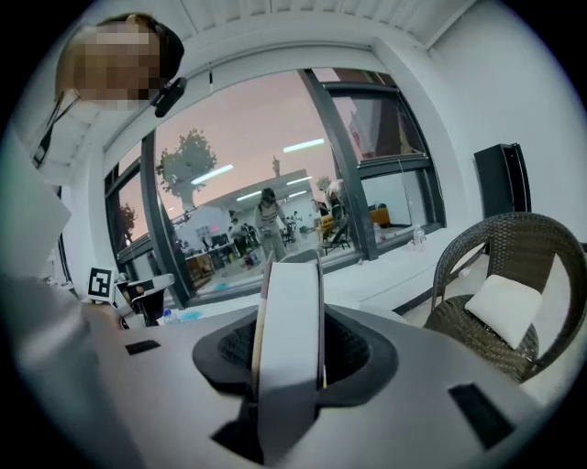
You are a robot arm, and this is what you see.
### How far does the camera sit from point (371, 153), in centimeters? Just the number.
98.0

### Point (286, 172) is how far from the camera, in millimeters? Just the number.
1065

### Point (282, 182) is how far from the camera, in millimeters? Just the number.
1075

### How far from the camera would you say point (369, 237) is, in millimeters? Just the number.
937

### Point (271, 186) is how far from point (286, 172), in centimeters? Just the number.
16.4

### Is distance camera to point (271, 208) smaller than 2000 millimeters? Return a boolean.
True

